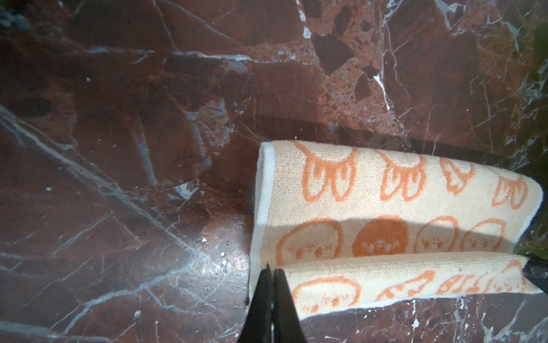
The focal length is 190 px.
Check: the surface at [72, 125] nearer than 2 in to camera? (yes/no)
no

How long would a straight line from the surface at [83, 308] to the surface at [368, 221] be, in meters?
approximately 0.185 m

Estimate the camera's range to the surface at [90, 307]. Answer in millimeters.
approximately 113 mm

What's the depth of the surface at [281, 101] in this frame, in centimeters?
approximately 12.6 cm

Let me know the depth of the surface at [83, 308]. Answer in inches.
approximately 4.4 in

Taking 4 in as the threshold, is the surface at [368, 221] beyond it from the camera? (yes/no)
yes

